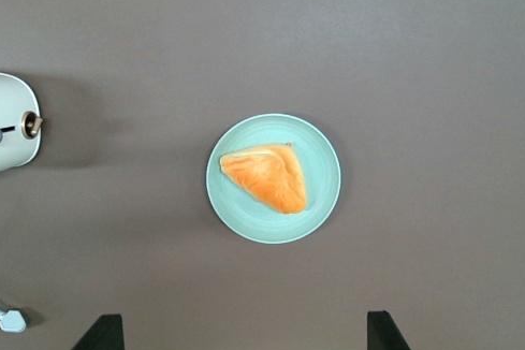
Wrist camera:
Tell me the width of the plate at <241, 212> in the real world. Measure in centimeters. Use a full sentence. The width of the plate at <241, 212> is 20.1 cm.
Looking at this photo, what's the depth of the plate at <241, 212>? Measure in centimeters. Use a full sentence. The depth of the plate at <241, 212> is 63.5 cm.
